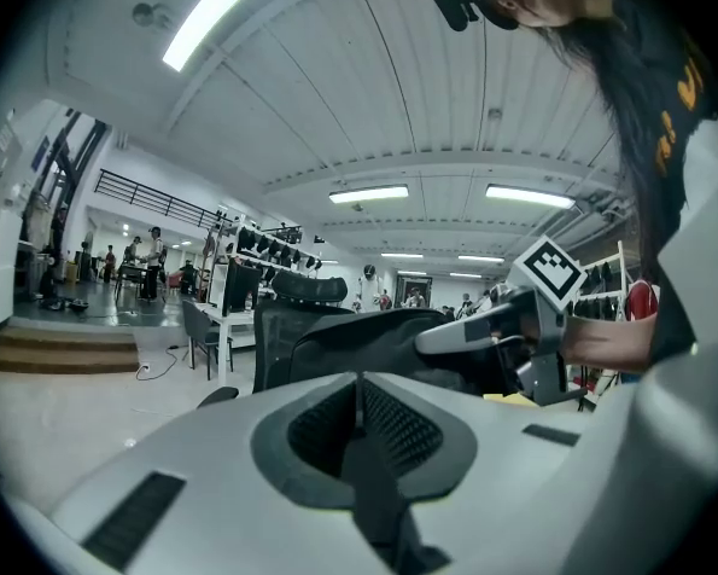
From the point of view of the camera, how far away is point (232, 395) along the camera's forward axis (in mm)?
538

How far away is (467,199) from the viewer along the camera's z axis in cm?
255.1

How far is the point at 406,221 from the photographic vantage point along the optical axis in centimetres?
374.7

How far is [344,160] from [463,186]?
1.758 metres

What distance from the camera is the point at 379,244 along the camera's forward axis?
4661mm

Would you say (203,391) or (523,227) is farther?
(523,227)

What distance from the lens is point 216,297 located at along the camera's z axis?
1.607m

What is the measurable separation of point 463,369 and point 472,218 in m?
3.869

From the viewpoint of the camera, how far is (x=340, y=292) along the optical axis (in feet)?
2.802

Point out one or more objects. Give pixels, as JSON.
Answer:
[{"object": "bag", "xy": [345, 338]}]

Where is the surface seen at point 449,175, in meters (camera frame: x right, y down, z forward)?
(1.239, -1.522, 2.102)

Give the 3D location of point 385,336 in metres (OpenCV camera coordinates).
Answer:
(0.029, 0.054, 0.195)

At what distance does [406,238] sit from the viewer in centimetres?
438.2

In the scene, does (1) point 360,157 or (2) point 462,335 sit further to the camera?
(1) point 360,157

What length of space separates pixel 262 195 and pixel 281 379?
3279 mm

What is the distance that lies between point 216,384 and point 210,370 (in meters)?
0.348

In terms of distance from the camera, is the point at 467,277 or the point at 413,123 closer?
the point at 413,123

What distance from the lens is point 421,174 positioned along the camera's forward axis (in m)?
2.206
